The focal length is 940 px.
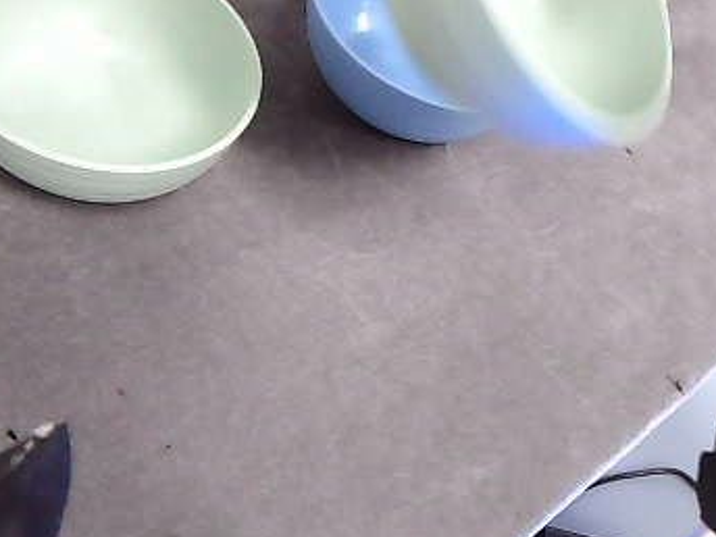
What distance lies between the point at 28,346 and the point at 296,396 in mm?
111

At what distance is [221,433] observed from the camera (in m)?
0.390

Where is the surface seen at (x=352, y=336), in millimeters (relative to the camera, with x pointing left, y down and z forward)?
(2, 31, 438)

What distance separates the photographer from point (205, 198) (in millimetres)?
454

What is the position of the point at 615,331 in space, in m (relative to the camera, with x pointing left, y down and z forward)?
(-0.136, 0.034, 0.497)

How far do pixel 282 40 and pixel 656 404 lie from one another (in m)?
0.284

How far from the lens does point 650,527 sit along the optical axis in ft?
4.513

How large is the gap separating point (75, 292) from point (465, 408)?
0.592 ft

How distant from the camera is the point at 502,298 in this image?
0.483 metres

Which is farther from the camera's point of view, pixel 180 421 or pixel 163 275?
pixel 163 275

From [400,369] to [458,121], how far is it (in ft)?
0.430

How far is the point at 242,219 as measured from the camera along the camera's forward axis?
455 millimetres

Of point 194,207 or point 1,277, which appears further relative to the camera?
point 194,207

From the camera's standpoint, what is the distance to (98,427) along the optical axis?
0.374 metres

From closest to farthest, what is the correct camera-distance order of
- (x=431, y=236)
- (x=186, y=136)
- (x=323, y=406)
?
1. (x=323, y=406)
2. (x=186, y=136)
3. (x=431, y=236)

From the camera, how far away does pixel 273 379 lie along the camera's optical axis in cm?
41.2

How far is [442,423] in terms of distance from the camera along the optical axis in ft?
1.404
